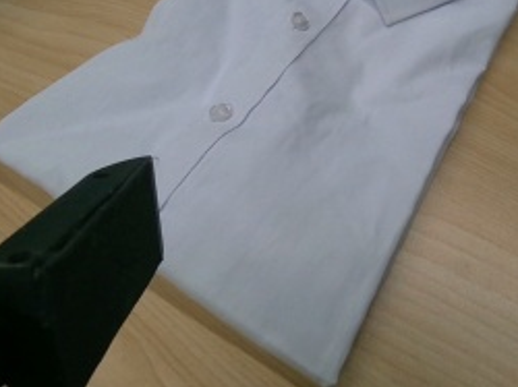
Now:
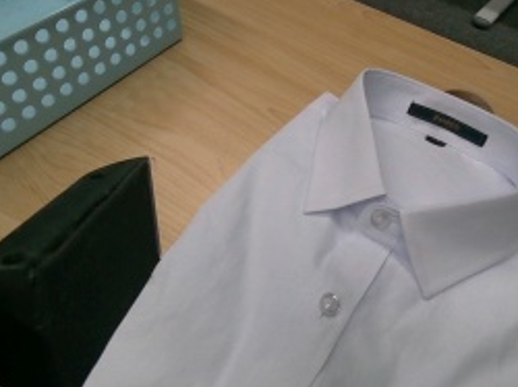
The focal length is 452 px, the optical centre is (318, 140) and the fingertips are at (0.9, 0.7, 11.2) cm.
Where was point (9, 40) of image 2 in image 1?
out of view
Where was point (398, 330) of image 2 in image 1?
[364, 46]
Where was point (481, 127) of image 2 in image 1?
out of view
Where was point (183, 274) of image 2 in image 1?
[172, 12]
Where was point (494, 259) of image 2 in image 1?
out of view
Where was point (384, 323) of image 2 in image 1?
[351, 43]
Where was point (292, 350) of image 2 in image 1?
[269, 51]
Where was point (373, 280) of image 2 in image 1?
[340, 11]
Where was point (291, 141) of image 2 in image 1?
out of view
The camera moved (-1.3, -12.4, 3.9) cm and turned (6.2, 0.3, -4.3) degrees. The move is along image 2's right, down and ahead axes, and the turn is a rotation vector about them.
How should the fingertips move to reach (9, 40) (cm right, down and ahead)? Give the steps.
Match in image 1: out of view, so can't triangulate
Estimated depth ≈ 27.1 cm
Right of the camera ≈ -18.7 cm
Down from the camera ≈ -6.1 cm
Offset = (right, down, depth) − fingertips = (-18.7, -6.1, 27.1) − (0.9, 0.7, 11.2) = (-19.6, -6.8, 15.9) cm
Is that point where the fingertips would close? no
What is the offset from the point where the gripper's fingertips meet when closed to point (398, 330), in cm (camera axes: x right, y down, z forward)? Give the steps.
Match in image 1: (364, 46)
Lens distortion: small
Corrected for the turn = (364, 46) rotated by (-6.2, -0.3, 4.3) degrees = (366, 100)
Disparity in y = 100 − 330 = -230 px
Pixels from centre = 100 − 140 = -40 px
Depth = (focal length × move down − pixels from centre × move ahead) / disparity = (452 × (-12.4) − (-40) × 3.9) / (-230) = (-5604.8 − (-156)) / (-230) = -5448.8 / (-230) = 23.7 cm
Right of the camera = (x − centre x) × depth / focal length = (398 − 318) × 23.7 / 452 = 4.2 cm
Down from the camera = (y − centre y) × depth / focal length = (330 − 140) × 23.7 / 452 = 10.0 cm
Offset = (right, down, depth) − fingertips = (4.2, 10.0, 23.7) − (0.9, 0.7, 11.2) = (3.3, 9.3, 12.5) cm
Is that point where the fingertips would close? no
